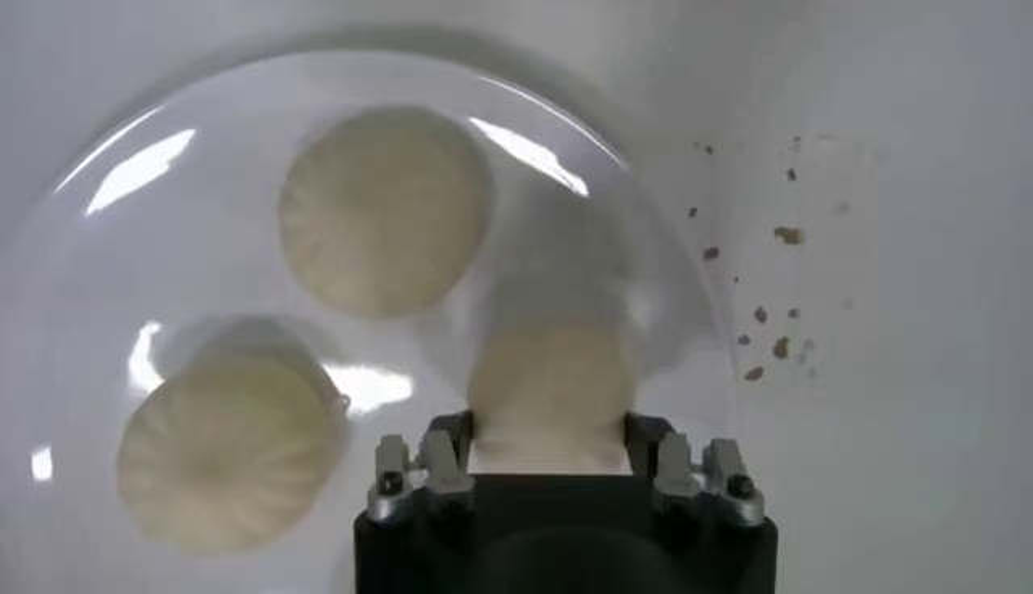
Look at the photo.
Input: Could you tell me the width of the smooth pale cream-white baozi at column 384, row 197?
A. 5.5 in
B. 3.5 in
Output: B
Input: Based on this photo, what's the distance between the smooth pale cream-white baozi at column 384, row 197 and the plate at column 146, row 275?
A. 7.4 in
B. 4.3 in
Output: B
